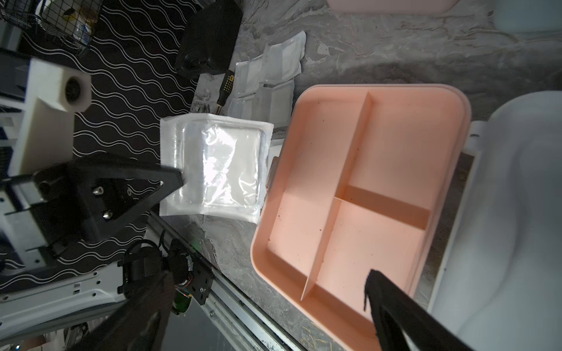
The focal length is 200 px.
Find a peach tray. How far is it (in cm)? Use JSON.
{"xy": [375, 140], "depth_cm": 20.2}
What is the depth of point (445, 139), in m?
0.165
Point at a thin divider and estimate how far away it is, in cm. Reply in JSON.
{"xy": [367, 103], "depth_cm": 20.5}
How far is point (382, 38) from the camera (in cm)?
32.7
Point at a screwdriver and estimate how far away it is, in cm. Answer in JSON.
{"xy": [229, 76], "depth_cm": 53.6}
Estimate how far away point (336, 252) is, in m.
0.206
